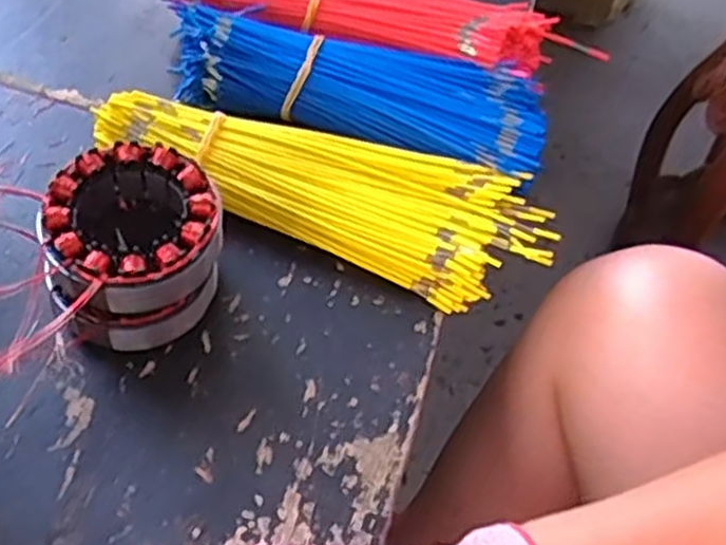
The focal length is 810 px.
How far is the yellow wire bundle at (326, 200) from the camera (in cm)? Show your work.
Edge pixels: (95, 111), (551, 262)
Actual span: about 28.8 cm
Span in pixels = sqrt((551 - 95)^2 + (262 - 111)^2) = 480 px
Depth = focal length * actual span / span in pixels = 810 * 28.8 / 480 = 48.6 cm
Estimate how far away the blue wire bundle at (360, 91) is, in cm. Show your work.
Edge pixels: (179, 49), (545, 132)
Actual span: about 24.6 cm
Span in pixels = sqrt((545 - 179)^2 + (132 - 49)^2) = 375 px
Depth = focal length * actual span / span in pixels = 810 * 24.6 / 375 = 53.1 cm
